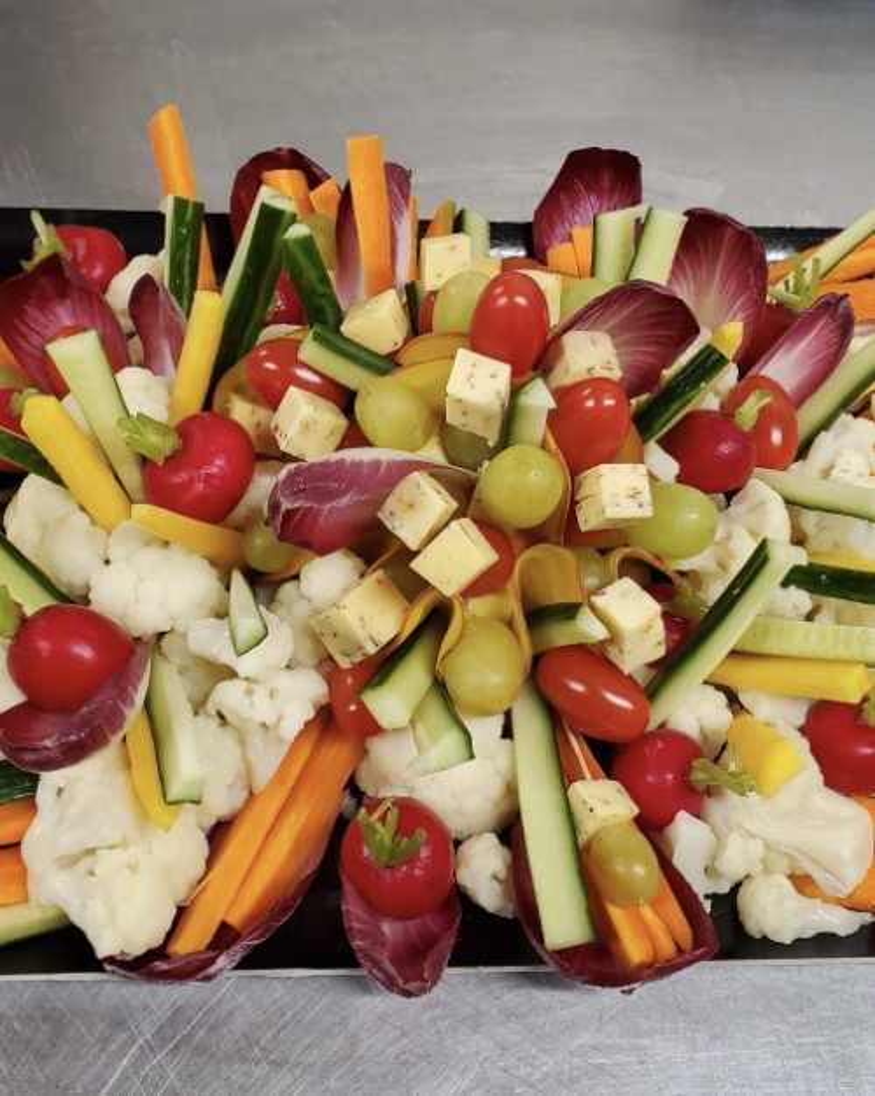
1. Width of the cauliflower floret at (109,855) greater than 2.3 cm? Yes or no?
Yes.
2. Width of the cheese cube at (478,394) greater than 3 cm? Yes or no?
No.
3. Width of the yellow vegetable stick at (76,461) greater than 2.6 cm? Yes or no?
No.
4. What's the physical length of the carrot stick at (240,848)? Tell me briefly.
It measures roughly 7.5 cm.
